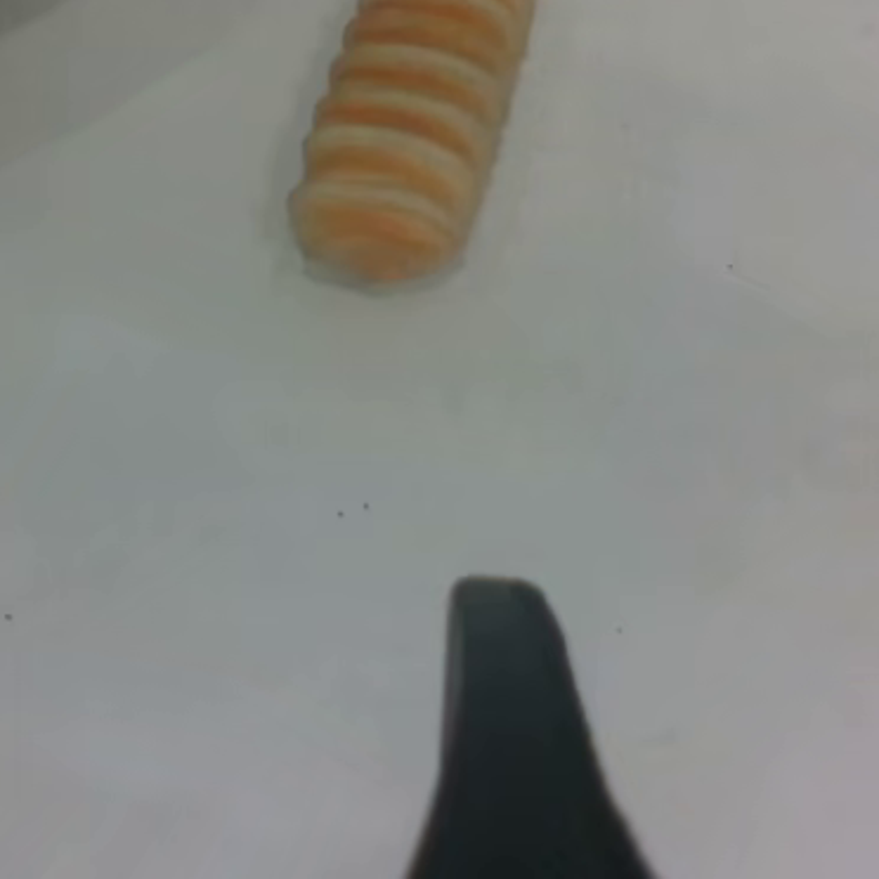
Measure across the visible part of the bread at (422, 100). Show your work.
Physical size ≈ 6.2 cm
Edge pixels: (332, 73), (502, 125)
Size in the image = sqrt((502 - 332)^2 + (125 - 73)^2) = 178 px
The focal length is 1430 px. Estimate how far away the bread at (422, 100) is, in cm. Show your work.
Depth = focal length * physical size / size in the image = 1430 * 6.2 / 178 = 49.8 cm
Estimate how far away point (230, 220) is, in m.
0.52
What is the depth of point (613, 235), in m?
0.51
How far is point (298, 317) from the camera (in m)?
0.50
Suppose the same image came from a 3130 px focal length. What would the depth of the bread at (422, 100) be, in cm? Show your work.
Depth = focal length * physical size / size in the image = 3130 * 6.2 / 178 = 109.0 cm
